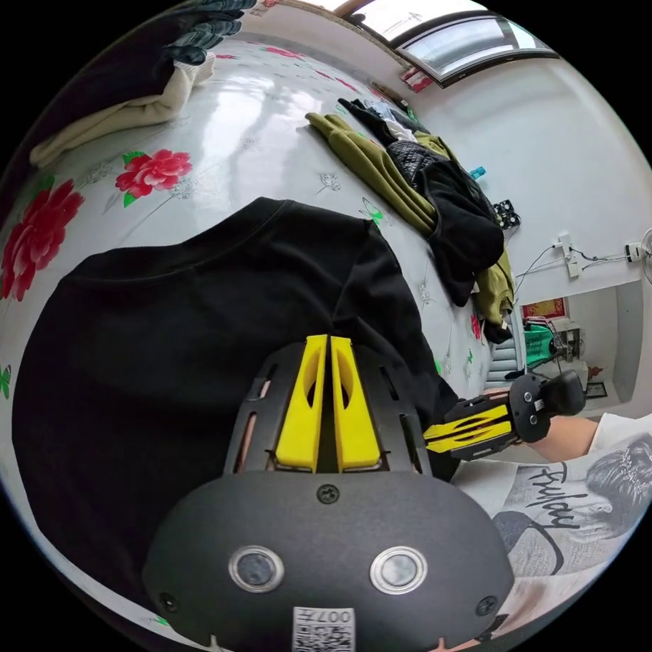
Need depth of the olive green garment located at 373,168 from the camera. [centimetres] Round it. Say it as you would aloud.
Thirty-three centimetres.
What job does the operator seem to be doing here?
Folding clothes
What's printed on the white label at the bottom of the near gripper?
A QR-style code with some characters above it
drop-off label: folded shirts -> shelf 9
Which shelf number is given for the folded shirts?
The folded shirts go on shelf 9.
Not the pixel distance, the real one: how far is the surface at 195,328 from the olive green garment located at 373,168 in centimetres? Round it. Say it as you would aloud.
Forty-two centimetres.
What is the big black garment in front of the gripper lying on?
It's lying on a white sheet with a floral print.
